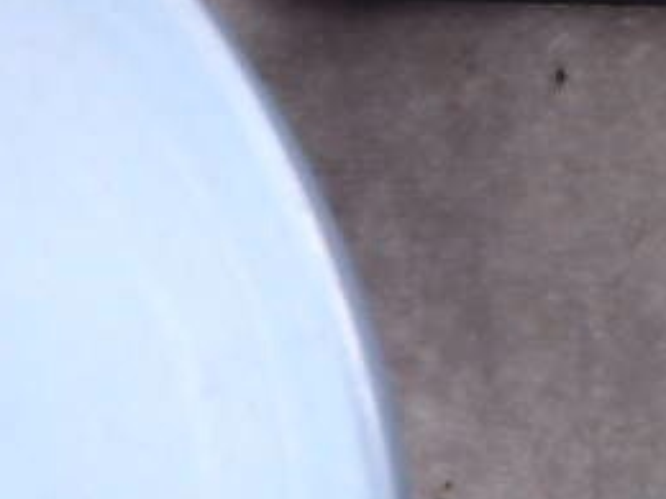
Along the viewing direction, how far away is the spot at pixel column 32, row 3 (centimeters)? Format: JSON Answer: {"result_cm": 15.6}
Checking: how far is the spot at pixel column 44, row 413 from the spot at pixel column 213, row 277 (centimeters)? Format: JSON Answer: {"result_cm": 4.2}
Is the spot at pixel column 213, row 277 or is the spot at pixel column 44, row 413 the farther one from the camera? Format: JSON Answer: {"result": "spot at pixel column 44, row 413"}
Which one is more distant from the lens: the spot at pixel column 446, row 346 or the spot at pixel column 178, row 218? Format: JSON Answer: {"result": "spot at pixel column 446, row 346"}
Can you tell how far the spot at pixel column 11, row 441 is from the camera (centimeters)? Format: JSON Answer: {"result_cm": 18.0}
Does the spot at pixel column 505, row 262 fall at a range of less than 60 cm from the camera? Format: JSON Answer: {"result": true}
